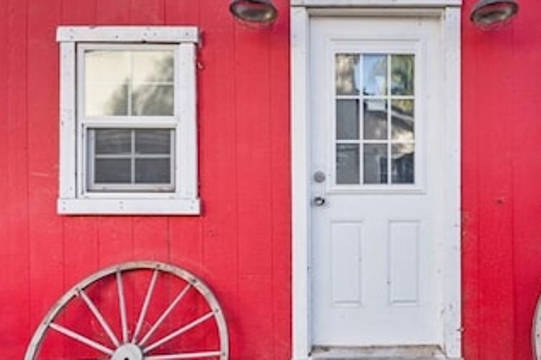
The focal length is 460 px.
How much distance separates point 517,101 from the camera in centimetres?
237

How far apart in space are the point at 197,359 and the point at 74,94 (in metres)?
1.62

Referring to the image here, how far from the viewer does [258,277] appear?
265cm

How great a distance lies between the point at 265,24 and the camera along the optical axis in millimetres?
2586

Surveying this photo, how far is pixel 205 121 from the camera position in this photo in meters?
2.69

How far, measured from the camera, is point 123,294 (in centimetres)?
274

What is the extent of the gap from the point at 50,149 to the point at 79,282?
0.76 meters

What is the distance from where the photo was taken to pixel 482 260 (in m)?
2.41

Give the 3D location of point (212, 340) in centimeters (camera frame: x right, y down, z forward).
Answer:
(-30, 91, 270)

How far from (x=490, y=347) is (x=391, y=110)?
4.84 ft

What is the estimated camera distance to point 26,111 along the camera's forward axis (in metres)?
2.88

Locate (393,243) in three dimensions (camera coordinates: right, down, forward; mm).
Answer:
(727, 369, 2576)

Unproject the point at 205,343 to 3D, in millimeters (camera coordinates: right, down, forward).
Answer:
(-333, 924, 2702)

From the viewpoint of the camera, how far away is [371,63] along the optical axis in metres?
2.62

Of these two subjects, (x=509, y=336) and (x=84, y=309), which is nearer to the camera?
(x=509, y=336)

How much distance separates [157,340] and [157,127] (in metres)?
1.19

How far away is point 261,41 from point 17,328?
6.86 ft

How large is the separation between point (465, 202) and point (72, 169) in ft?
7.19

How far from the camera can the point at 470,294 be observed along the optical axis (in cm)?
243
